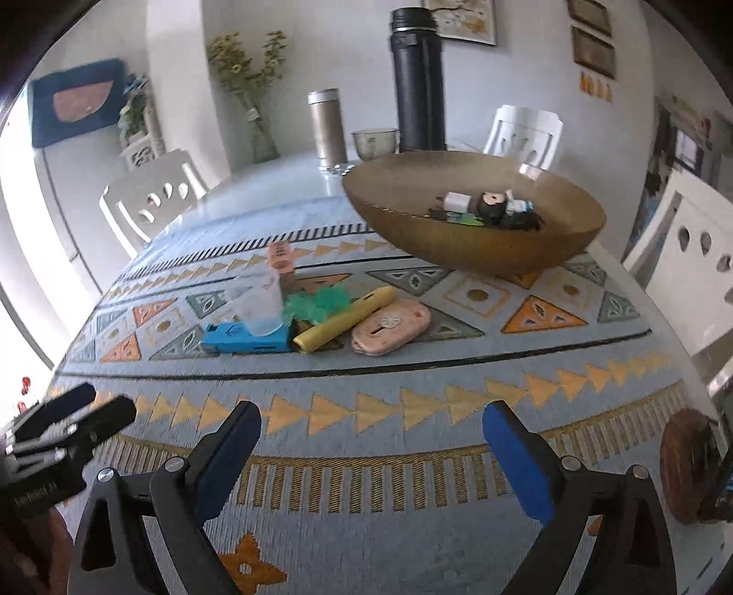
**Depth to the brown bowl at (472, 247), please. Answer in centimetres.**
~16.9 centimetres.

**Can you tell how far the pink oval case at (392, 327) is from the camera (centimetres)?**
~18.6 centimetres.

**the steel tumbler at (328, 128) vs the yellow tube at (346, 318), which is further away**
The steel tumbler.

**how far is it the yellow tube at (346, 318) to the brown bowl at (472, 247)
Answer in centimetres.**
~9.5 centimetres.

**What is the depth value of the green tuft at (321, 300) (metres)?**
~0.185 metres.

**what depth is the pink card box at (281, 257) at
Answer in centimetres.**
~21.0 centimetres.

